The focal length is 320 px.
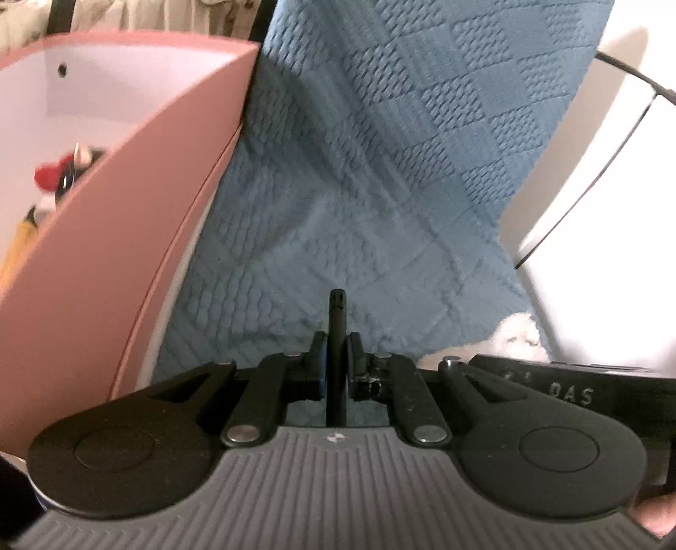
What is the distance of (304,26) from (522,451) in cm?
31.6

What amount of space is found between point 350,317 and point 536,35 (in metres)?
0.357

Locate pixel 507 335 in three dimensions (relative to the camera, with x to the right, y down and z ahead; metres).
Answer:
(0.100, 0.042, 0.170)

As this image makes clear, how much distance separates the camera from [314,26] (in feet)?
0.746

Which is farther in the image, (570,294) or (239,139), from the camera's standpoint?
(570,294)

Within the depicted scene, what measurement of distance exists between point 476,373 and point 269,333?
0.136 metres

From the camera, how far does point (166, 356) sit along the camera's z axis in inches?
6.14

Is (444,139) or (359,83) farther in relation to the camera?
(444,139)

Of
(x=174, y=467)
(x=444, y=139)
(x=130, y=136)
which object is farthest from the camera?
(x=444, y=139)

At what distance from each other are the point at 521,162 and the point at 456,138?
0.318ft

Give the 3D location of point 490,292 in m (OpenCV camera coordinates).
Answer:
(0.157, 0.028, 0.309)

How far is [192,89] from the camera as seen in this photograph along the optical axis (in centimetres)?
13.4

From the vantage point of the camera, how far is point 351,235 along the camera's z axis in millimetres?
286

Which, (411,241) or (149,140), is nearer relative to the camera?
(149,140)

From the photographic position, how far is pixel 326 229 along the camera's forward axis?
10.97 inches

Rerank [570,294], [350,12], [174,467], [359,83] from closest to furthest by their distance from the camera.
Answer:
[174,467] < [350,12] < [359,83] < [570,294]

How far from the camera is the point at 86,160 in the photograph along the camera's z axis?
11.9cm

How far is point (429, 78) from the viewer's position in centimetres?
27.6

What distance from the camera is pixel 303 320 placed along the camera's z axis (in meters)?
0.207

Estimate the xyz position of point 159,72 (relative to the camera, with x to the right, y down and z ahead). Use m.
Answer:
(-0.190, -0.203, 0.245)

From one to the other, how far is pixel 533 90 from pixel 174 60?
0.392m

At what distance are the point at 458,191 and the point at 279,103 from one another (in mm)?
235

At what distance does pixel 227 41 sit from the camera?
234mm
